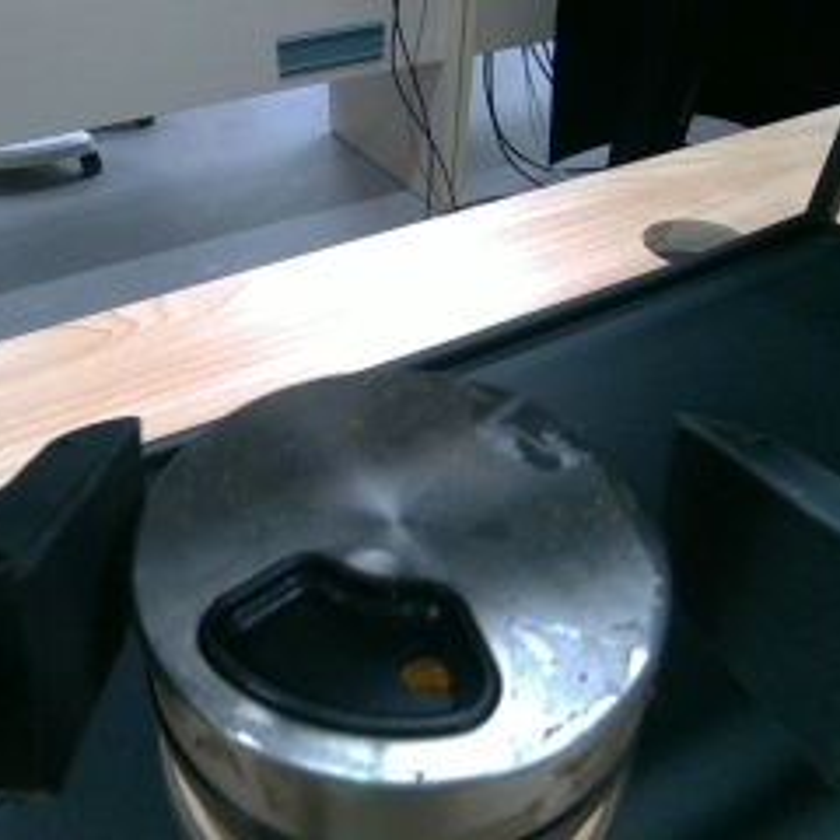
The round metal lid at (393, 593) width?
I'd estimate 2.1 in.
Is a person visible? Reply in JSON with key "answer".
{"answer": "no"}
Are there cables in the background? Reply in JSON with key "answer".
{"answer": "yes"}
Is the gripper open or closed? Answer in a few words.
It is open.
